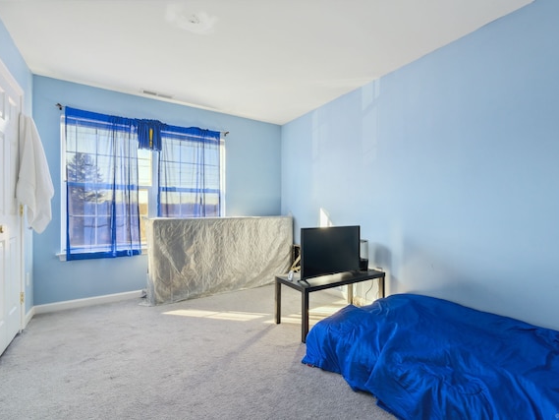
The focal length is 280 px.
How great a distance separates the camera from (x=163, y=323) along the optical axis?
2.92m

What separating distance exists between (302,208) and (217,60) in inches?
93.0

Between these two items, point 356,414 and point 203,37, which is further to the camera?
point 203,37

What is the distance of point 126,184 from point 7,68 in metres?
1.51

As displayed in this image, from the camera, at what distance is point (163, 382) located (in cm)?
193

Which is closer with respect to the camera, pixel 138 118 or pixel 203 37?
pixel 203 37

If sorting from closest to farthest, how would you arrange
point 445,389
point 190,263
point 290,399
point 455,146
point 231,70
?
point 445,389 → point 290,399 → point 455,146 → point 231,70 → point 190,263

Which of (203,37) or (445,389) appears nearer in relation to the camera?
(445,389)

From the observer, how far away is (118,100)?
3.63 m

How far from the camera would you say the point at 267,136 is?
4793 mm

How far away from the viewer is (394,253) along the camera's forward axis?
295cm

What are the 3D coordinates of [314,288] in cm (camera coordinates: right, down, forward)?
(33, 71, 251)

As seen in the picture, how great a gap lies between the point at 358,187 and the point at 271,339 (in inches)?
78.1

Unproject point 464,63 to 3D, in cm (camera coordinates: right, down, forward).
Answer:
(160, -126, 233)

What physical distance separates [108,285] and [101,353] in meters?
1.44

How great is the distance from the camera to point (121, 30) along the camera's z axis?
93.5 inches

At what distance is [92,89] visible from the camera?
349cm

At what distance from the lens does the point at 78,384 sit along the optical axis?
1935mm

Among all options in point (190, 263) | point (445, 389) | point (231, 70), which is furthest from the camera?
point (190, 263)

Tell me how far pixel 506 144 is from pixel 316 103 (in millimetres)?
2414

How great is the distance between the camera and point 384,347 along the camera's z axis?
173 centimetres

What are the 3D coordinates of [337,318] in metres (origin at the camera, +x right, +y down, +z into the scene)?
(0.46, 0.85, 2.17)

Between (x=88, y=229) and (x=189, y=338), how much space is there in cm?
195
